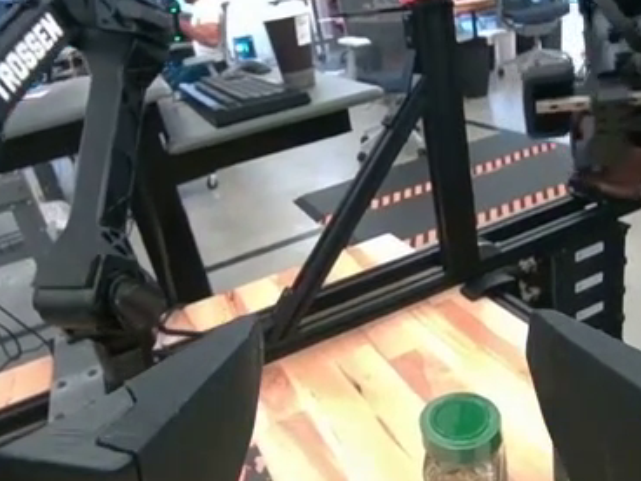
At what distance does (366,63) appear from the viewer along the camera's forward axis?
343.3 cm

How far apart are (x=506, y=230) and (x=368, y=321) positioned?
0.729ft

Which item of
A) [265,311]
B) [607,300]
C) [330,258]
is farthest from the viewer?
[607,300]

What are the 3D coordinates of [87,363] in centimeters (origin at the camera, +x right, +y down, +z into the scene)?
(-24.1, 12.8, 60.0)

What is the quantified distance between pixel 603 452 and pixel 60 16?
52.1cm

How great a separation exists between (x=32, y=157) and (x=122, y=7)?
0.367 m

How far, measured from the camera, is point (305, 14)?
998mm

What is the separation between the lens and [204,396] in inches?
2.95

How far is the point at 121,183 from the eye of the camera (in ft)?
1.724

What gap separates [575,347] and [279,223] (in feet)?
9.059

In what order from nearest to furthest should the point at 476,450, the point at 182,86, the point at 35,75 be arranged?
the point at 476,450
the point at 35,75
the point at 182,86

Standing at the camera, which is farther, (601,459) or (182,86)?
(182,86)

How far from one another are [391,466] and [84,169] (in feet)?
1.191

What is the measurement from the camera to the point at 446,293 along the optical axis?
625mm

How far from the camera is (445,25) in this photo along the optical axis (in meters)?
0.517

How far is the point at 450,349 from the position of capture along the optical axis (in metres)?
0.534

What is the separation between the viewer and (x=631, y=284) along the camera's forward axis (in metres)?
1.823

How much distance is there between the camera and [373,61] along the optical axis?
11.228 ft

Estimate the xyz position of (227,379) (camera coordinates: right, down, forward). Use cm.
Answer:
(-1.3, 2.0, 8.3)

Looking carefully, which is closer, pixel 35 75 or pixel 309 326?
pixel 35 75

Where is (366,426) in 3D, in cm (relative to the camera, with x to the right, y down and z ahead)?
(3.9, 15.3, 46.6)

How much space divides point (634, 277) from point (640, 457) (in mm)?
2057

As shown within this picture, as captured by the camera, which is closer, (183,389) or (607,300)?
(183,389)
